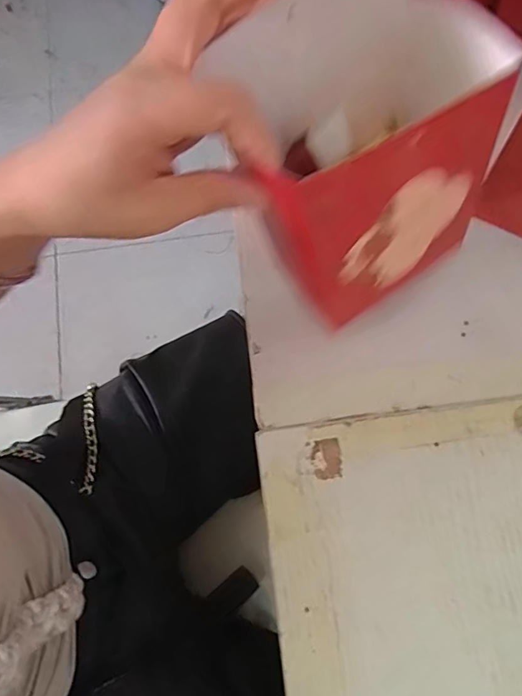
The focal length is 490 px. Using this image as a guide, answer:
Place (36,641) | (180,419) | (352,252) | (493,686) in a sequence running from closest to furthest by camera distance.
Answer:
1. (352,252)
2. (493,686)
3. (36,641)
4. (180,419)

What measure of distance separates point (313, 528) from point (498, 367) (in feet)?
0.545

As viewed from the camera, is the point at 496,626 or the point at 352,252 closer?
the point at 352,252

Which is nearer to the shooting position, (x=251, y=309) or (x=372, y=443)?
(x=372, y=443)

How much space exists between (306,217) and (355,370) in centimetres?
14.9

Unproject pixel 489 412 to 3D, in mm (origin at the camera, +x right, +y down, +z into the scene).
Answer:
(154, 45, 317)

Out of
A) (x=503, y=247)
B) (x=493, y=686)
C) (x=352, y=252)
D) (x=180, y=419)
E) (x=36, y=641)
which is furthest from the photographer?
(x=180, y=419)

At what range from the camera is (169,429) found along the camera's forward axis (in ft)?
1.660

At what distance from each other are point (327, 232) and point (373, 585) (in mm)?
216

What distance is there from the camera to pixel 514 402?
31.7 centimetres

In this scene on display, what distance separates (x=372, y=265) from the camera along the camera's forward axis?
0.262 meters

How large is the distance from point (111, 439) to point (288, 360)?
25.6 cm

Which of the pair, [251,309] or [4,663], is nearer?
[4,663]

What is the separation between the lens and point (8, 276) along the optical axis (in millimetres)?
304

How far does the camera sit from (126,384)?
559mm

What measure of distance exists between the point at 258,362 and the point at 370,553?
146 mm

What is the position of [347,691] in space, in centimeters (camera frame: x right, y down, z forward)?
(5.2, 20.6, 27.4)

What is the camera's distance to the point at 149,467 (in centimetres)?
47.8

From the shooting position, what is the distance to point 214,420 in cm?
50.2

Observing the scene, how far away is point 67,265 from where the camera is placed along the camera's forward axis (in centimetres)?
115.0

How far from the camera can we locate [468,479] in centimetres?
30.5

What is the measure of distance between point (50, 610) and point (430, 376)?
29.6cm

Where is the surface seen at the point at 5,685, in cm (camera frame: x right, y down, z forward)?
(-12.8, 17.2, 24.3)
